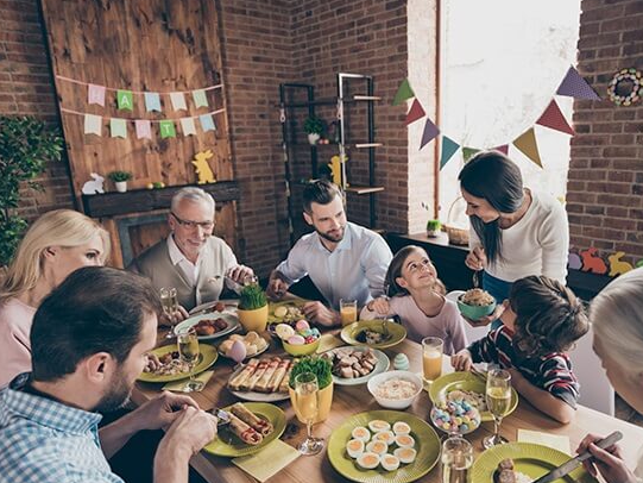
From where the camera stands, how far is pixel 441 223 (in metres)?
4.39

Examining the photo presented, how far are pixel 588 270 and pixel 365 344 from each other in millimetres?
1976

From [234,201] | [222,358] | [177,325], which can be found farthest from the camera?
[234,201]

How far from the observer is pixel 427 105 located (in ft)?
14.0

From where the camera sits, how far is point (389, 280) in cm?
224

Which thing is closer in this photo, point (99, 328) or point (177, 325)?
point (99, 328)

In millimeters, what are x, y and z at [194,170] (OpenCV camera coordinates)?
(-1253, -703, 4881)

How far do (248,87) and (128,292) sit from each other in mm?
4328

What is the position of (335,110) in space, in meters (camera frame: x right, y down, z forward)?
(0.16, -1.32, 4.76)

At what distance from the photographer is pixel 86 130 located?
431 centimetres

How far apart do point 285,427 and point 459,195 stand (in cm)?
334

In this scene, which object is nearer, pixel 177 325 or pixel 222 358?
pixel 222 358

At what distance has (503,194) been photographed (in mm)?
2124

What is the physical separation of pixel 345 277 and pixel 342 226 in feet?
1.05

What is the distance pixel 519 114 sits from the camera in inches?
144

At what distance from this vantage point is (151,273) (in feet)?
8.94

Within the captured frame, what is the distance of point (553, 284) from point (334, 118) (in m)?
3.65

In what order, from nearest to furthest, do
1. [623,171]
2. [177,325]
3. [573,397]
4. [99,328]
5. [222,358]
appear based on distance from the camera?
[99,328] < [573,397] < [222,358] < [177,325] < [623,171]

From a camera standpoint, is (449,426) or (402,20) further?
(402,20)

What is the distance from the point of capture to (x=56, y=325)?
3.54 ft

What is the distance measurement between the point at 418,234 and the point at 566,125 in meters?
1.74

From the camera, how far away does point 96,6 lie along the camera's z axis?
427 centimetres

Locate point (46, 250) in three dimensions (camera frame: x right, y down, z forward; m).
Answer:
(-1.03, 0.04, 1.89)
